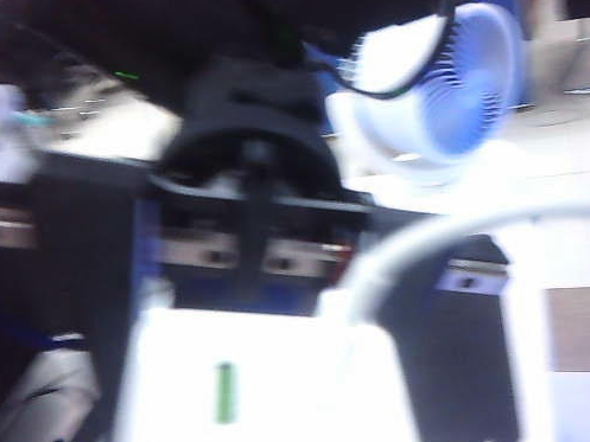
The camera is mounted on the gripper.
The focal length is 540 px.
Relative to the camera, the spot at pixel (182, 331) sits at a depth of 91 millimeters.
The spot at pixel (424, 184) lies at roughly 751 millimeters from the camera.
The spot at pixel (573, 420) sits 1228 millimeters from the camera.
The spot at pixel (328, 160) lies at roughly 161 millimeters from the camera.
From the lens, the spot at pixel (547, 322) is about 1466 millimeters away.
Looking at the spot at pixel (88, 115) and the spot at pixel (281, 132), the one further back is the spot at pixel (88, 115).
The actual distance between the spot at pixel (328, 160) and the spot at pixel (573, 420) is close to 1339 millimeters.
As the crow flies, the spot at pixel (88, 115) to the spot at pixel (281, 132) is 3854 millimeters.
